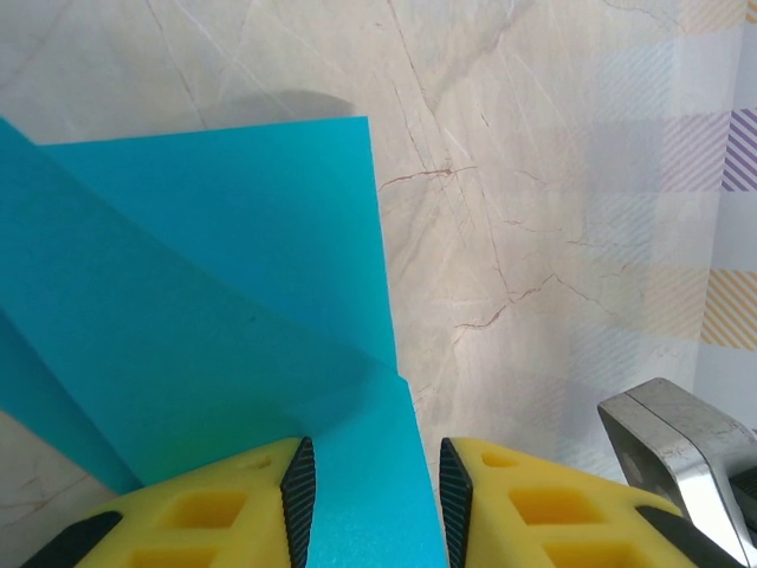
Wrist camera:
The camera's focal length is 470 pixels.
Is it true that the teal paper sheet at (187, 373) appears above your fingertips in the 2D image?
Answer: yes
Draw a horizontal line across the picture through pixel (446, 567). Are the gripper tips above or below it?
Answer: above
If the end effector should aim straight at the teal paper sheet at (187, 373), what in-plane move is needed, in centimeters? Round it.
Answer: 3 to the left, 3 up
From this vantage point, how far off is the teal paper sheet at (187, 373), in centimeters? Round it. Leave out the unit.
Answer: 8
